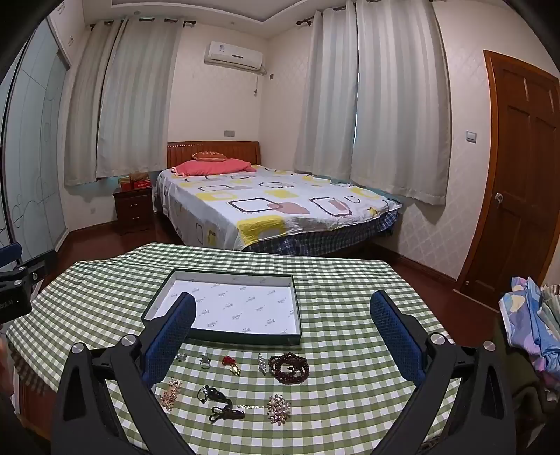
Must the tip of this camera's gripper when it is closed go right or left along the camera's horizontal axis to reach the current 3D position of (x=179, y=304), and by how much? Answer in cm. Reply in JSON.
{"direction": "left", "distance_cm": 5.3}

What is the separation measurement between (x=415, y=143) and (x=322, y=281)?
1.481 metres

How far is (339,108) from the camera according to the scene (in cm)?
179.1

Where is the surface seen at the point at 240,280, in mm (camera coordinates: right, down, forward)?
(-112, 123, 555)

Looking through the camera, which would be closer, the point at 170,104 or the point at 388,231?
the point at 388,231

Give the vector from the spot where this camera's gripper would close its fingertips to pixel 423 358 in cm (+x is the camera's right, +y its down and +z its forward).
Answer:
(5.3, 1.1, -7.0)

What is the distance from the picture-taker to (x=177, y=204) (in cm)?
146.6

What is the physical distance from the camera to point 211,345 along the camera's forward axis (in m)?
0.360

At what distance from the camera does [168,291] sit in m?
0.491

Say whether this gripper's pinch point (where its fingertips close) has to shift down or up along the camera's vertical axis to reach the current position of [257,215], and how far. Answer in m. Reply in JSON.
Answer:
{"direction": "up", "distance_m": 0.116}

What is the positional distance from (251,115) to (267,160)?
0.759m

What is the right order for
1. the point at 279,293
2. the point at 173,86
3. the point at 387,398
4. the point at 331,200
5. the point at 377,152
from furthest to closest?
1. the point at 173,86
2. the point at 377,152
3. the point at 331,200
4. the point at 279,293
5. the point at 387,398

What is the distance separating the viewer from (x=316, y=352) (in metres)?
0.364

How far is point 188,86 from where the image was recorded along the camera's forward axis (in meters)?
2.098

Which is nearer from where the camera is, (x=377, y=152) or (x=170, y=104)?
(x=377, y=152)

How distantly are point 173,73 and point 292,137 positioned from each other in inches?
69.47

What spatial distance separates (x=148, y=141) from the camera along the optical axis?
77.67 inches

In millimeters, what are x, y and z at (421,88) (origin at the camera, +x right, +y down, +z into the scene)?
(1102, -1161, 1137)

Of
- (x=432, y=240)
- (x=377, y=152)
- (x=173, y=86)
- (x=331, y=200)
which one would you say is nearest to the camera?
(x=331, y=200)

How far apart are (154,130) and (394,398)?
2838mm

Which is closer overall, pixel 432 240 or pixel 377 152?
pixel 432 240

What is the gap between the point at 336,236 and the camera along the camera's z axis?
3.869 ft

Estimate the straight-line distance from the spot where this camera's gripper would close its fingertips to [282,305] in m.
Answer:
0.386

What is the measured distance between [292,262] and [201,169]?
1840 mm

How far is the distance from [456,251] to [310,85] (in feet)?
7.146

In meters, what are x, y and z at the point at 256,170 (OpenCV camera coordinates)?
(-0.327, -0.790, 2.556)

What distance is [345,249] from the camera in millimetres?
1315
